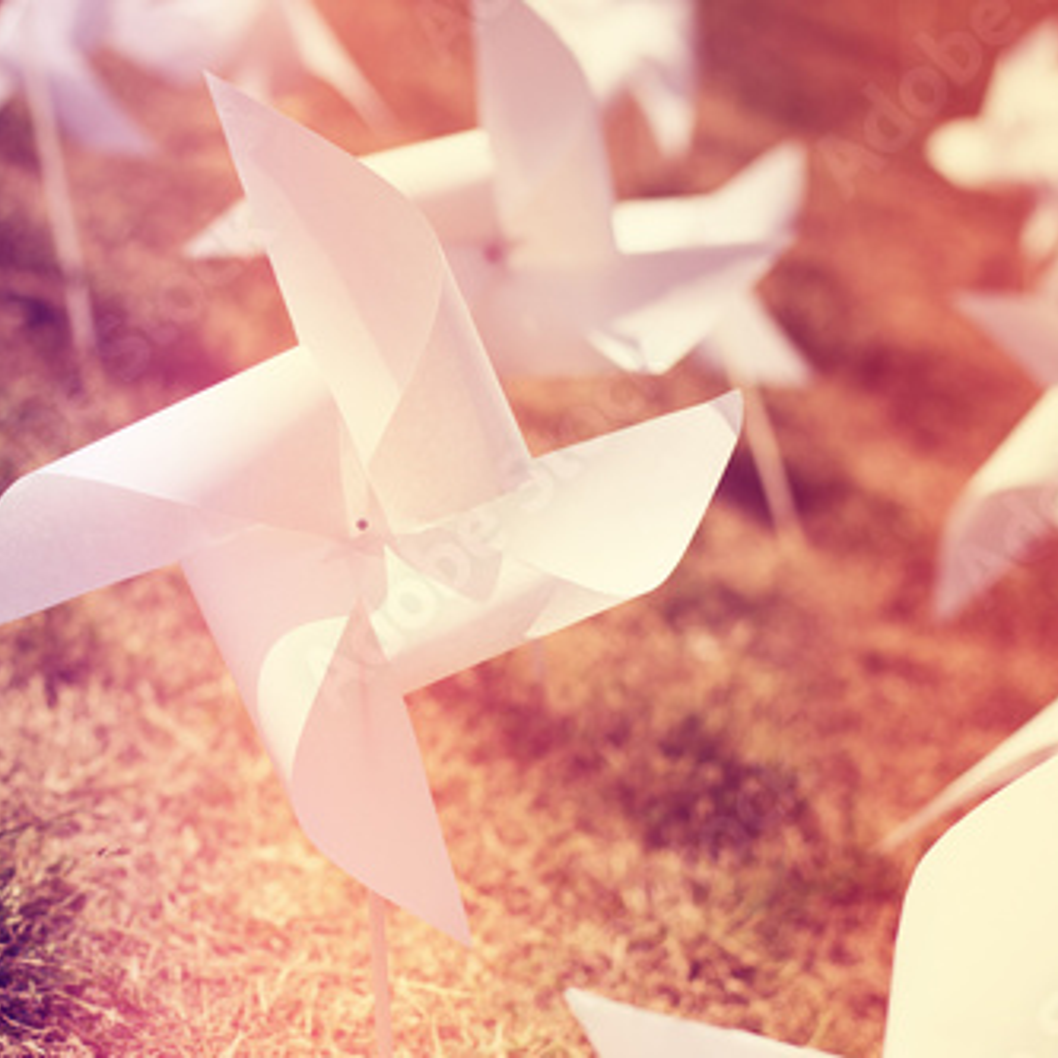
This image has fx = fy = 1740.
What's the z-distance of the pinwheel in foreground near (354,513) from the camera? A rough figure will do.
approximately 486 mm
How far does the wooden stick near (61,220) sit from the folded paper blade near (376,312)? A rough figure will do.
approximately 270 mm
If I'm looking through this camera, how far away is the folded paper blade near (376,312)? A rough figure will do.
approximately 468 mm
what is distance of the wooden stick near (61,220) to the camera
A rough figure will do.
approximately 687 mm
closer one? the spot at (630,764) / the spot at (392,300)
the spot at (392,300)
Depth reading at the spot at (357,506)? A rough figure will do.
approximately 487 mm
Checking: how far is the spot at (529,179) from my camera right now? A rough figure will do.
approximately 553 mm
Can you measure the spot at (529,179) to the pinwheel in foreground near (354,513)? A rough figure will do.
approximately 135 mm
